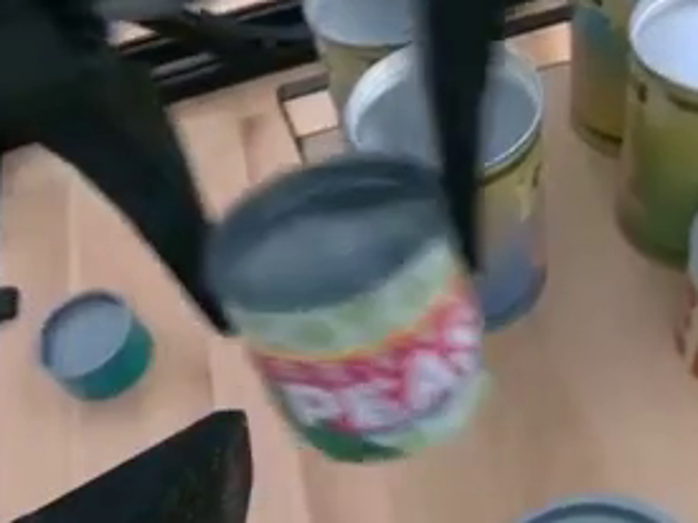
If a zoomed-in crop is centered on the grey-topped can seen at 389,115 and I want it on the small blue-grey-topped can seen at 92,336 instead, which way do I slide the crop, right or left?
Left
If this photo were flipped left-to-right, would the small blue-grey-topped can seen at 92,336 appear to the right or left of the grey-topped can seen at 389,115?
Right
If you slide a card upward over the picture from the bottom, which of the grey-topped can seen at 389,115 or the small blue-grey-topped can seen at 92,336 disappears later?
The grey-topped can
